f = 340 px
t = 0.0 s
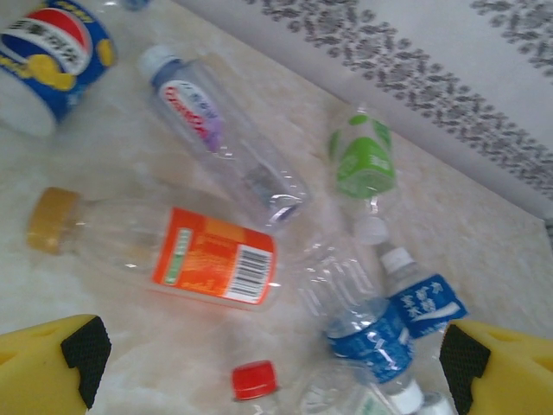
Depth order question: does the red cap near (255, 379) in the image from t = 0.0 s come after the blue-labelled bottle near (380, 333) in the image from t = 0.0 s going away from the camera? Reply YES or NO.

NO

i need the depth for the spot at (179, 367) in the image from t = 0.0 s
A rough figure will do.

Around 237 millimeters

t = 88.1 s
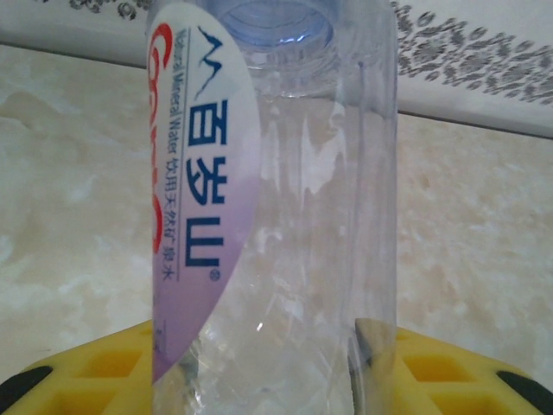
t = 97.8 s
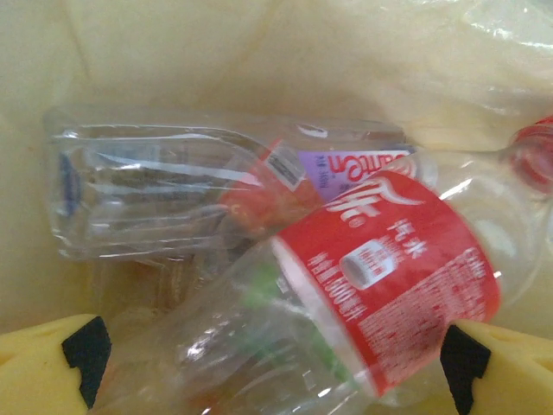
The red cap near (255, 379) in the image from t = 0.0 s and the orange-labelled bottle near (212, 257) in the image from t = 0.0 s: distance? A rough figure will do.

Around 85 millimeters

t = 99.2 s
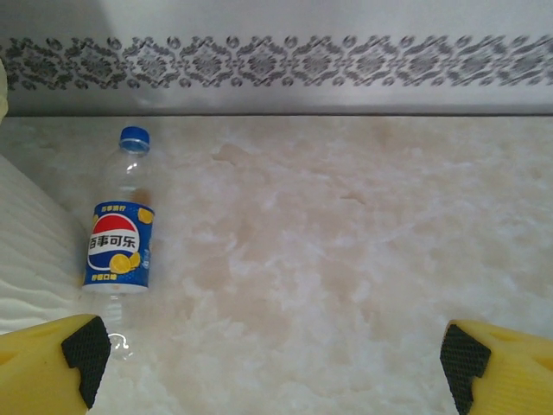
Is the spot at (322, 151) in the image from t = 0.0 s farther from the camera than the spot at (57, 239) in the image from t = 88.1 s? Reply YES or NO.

YES

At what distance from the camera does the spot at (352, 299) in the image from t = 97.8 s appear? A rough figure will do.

Around 95 millimeters

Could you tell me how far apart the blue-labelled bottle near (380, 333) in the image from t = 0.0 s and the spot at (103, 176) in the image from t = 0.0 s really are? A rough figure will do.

Around 246 millimeters

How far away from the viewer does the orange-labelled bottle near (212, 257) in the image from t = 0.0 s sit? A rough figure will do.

Around 215 millimeters

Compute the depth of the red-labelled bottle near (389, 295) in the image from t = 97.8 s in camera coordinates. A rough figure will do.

Around 96 millimeters

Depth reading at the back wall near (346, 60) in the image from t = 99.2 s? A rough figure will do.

Around 369 millimeters

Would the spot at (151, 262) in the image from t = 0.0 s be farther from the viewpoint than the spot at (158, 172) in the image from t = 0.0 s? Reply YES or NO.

NO

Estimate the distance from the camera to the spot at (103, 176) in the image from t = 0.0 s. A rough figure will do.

Around 256 millimeters

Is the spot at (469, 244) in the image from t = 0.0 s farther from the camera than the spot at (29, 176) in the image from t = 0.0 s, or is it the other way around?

The spot at (469, 244) in the image from t = 0.0 s

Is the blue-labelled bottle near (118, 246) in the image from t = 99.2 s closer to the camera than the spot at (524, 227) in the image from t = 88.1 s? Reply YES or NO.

YES

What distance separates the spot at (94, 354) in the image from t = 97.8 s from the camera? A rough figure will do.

Around 88 millimeters

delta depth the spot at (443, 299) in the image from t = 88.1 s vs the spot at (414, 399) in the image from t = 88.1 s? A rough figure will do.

Around 263 millimeters

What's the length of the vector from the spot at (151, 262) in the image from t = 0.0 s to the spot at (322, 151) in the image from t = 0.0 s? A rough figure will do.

Around 257 millimeters

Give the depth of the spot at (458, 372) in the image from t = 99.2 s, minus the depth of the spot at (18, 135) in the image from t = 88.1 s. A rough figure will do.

-160 millimeters

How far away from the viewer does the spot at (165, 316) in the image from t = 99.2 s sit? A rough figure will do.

Around 337 millimeters

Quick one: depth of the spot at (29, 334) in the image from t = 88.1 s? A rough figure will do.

Around 211 millimeters

